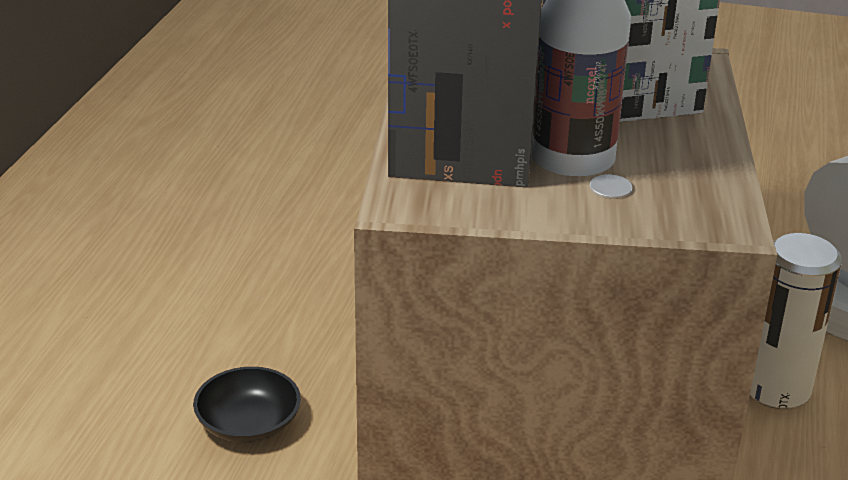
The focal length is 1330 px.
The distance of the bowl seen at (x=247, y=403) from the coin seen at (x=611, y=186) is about 36.5 centimetres.
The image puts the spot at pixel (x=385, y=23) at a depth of 162.1 centimetres.
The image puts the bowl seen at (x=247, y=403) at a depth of 102.4 centimetres.
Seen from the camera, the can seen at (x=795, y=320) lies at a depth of 98.3 centimetres.
